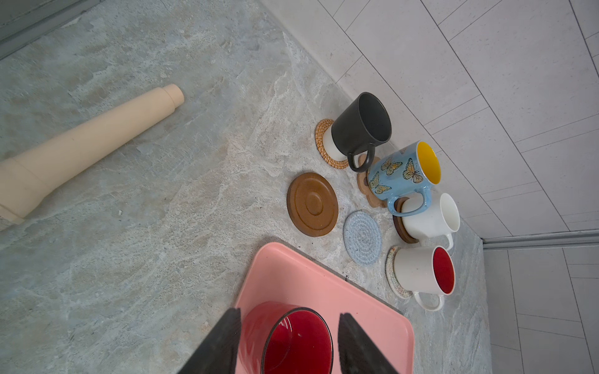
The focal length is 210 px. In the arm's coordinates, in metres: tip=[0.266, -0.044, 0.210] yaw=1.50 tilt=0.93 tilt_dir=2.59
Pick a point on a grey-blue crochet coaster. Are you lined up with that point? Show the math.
Grey-blue crochet coaster: pixel (362, 238)
Spot straight below the gripper: (199, 291)
Error right in the image ≈ 0.300 m
Error up in the image ≈ 0.080 m
Image right, in the arm's axes = (cos(yaw), sin(yaw)) = (cos(1.50), sin(1.50)) = (0.071, 0.997)
Image up, in the arm's axes = (-sin(yaw), cos(yaw)) = (-0.997, 0.071)
Move = error right * image right + error up * image up = 0.300 * (0.071, 0.997) + 0.080 * (-0.997, 0.071) = (-0.058, 0.305) m
Target = tip + move = (0.266, -0.044) + (-0.058, 0.305) = (0.208, 0.261) m
Distance to move = sqrt((-0.058)^2 + 0.305^2) = 0.310 m
Lined up (within 0.02 m)? 0.310 >= 0.02, so no
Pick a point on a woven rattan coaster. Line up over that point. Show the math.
Woven rattan coaster: pixel (323, 126)
Spot straight below the gripper: (199, 291)
Error right in the image ≈ 0.208 m
Error up in the image ≈ 0.294 m
Image right, in the arm's axes = (cos(yaw), sin(yaw)) = (cos(1.50), sin(1.50)) = (0.071, 0.997)
Image up, in the arm's axes = (-sin(yaw), cos(yaw)) = (-0.997, 0.071)
Move = error right * image right + error up * image up = 0.208 * (0.071, 0.997) + 0.294 * (-0.997, 0.071) = (-0.278, 0.228) m
Target = tip + move = (0.266, -0.044) + (-0.278, 0.228) = (-0.012, 0.184) m
Distance to move = sqrt((-0.278)^2 + 0.228^2) = 0.360 m
Already lined up (within 0.02 m)? 0.360 >= 0.02, so no
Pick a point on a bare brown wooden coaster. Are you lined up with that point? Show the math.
Bare brown wooden coaster: pixel (313, 205)
Spot straight below the gripper: (199, 291)
Error right in the image ≈ 0.175 m
Error up in the image ≈ 0.127 m
Image right, in the arm's axes = (cos(yaw), sin(yaw)) = (cos(1.50), sin(1.50)) = (0.071, 0.997)
Image up, in the arm's axes = (-sin(yaw), cos(yaw)) = (-0.997, 0.071)
Move = error right * image right + error up * image up = 0.175 * (0.071, 0.997) + 0.127 * (-0.997, 0.071) = (-0.114, 0.183) m
Target = tip + move = (0.266, -0.044) + (-0.114, 0.183) = (0.152, 0.139) m
Distance to move = sqrt((-0.114)^2 + 0.183^2) = 0.216 m
Lined up (within 0.02 m)? 0.216 >= 0.02, so no
